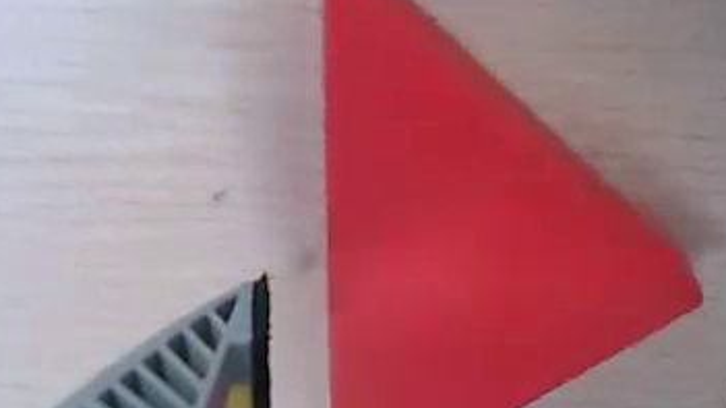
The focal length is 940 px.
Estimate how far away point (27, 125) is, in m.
0.116
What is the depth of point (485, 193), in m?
0.109
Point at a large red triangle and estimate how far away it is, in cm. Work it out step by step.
Position in the image: (454, 247)
Endpoints: (325, 221), (651, 217)
Size in the image = √((651 − 325)² + (221 − 217)²) = 326 px
Physical size ≈ 4.0 cm
Distance = focal length × physical size / size in the image = 940 × 4.0 / 326 = 11.5 cm
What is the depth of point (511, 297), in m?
0.116
